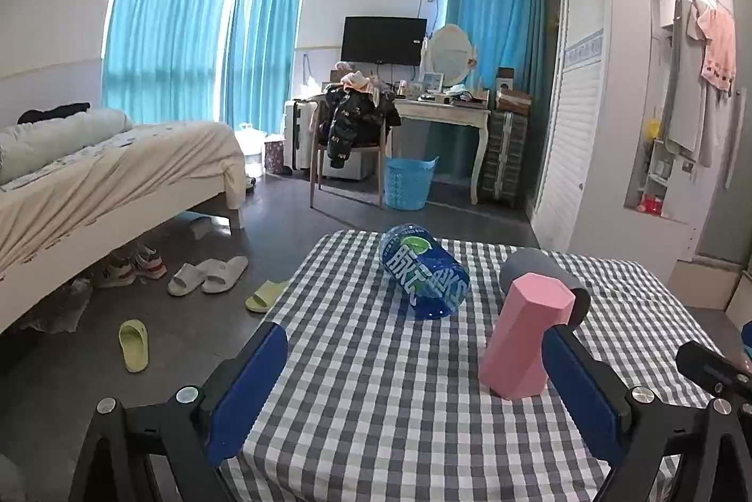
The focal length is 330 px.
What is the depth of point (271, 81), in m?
2.931
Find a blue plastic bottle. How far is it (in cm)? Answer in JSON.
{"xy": [436, 284], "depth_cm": 32.8}
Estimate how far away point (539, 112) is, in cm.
233.7
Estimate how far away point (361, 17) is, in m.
2.407
